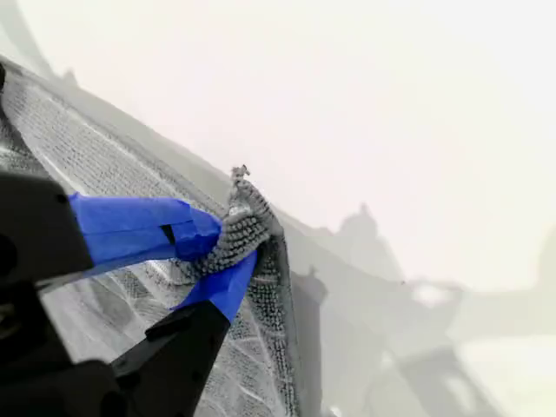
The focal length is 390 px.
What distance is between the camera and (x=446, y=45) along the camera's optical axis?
0.136 metres

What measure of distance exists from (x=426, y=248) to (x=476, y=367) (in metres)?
0.052

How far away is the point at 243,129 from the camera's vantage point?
186mm

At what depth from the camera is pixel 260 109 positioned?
0.179 metres

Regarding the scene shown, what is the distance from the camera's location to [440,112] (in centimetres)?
14.2

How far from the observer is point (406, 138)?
0.150 m

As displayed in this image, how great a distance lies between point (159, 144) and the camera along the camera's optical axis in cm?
21.5

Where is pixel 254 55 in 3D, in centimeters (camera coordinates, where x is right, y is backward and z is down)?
(-1.2, -17.3, -6.7)

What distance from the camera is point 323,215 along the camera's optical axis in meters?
0.176

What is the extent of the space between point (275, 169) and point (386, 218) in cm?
5.5

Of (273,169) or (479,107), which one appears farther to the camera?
(273,169)

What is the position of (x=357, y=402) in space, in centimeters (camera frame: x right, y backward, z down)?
(3.7, -19.3, 9.5)

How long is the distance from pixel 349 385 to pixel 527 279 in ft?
0.318

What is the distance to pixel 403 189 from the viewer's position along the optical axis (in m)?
0.156

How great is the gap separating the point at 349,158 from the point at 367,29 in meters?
0.049

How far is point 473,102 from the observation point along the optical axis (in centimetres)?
13.6

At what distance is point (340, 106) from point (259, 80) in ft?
0.131

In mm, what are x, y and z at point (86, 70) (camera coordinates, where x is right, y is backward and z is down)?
(-113, -229, -80)

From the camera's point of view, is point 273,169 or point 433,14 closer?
point 433,14

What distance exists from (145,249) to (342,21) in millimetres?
116
